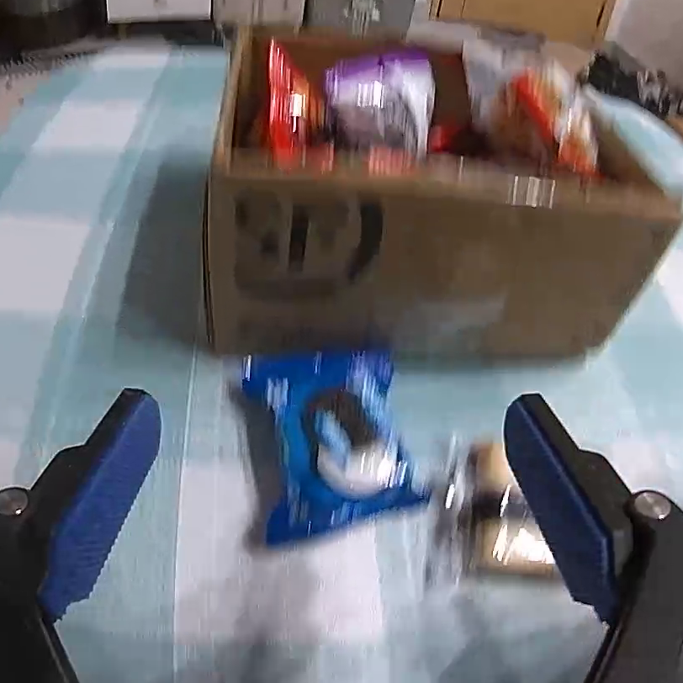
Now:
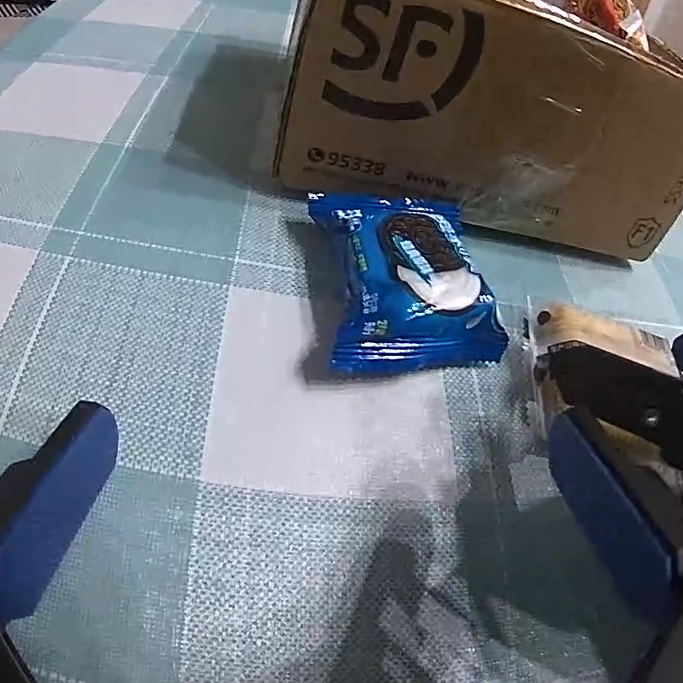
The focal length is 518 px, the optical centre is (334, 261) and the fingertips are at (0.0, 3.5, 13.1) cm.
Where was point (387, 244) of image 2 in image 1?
[309, 429]
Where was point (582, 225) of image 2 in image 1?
[521, 341]
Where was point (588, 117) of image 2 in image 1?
[509, 259]
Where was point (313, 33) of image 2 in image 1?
[215, 234]
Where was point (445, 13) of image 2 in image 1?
[338, 203]
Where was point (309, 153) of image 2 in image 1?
[238, 326]
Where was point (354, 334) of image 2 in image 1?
[284, 514]
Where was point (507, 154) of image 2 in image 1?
[431, 301]
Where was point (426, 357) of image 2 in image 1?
[352, 520]
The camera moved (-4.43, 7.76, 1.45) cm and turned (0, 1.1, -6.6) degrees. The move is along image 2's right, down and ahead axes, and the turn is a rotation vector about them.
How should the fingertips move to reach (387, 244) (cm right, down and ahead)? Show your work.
In image 1: (309, 429)
Lens distortion: small
Corrected for the turn = (309, 429) rotated by (0, -1.1, 6.6) degrees = (280, 425)
Shift in y = 425 - 244 = 181 px
Pixels from centre = 425 - 261 = 164 px
Depth = (focal length * move down - pixels from centre * move ahead) / shift = (518 * 7.76 - 164 * 1.45) / 181 = (4019.68 - 237.8) / 181 = 3781.88 / 181 = 20.9 cm
Right of the camera = (x - centre x) * depth / focal length = (387 - 334) * 20.9 / 518 = 2.1 cm
Down from the camera = (y - centre y) * depth / focal length = (244 - 261) * 20.9 / 518 = -0.7 cm
From the fingertips = (right, down, depth) - fingertips = (2.1, -0.7, 20.9) - (0.0, 3.5, 13.1) = (2.1, -4.2, 7.8) cm
Between the fingers? no
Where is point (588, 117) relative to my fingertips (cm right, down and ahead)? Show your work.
In image 1: (509, 259)
Lens distortion: too large to triangulate
Depth ~ 22.1 cm
Right of the camera ~ 12.2 cm
Down from the camera ~ -6.9 cm
From the fingertips = (right, down, depth) - fingertips = (12.2, -6.9, 22.1) - (0.0, 3.5, 13.1) = (12.2, -10.4, 9.0) cm
Between the fingers? no
